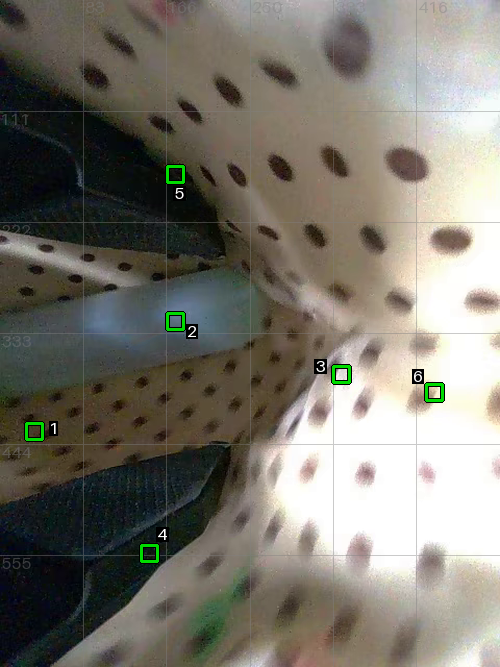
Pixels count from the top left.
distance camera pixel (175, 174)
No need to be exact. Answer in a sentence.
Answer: I'd say 3 inches.
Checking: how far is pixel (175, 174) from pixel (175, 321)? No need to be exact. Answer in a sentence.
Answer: My estimate is 2 inches.
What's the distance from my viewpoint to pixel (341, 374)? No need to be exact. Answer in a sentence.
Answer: That's 4 inches.
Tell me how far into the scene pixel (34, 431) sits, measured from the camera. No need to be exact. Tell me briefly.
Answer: Estimated at 5 inches.
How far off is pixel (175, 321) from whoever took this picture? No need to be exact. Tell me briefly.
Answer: Depth: 4 inches.
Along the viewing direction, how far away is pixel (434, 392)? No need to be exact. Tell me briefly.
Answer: 3 inches.
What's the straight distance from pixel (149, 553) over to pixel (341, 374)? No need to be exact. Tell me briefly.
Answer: About 2 inches apart.
